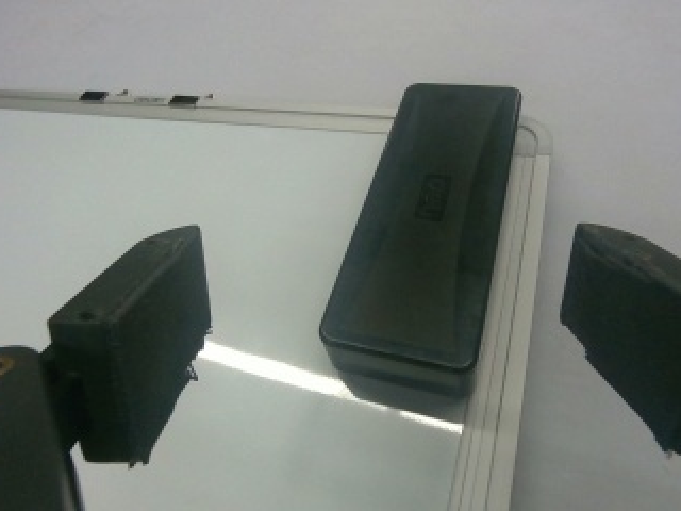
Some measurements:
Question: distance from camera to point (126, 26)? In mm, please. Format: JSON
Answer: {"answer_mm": 369}

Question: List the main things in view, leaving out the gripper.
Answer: whiteboard, black eraser, pale wall

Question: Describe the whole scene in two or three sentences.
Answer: A dark, rectangular whiteboard eraser sits at the corner of a whiteboard with a pale metallic frame. Two black gripper fingers reach in from the left and right, and a bright streak of light reflects off the board. The background is a plain, pale grey surface.

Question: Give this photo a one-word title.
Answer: Eraser

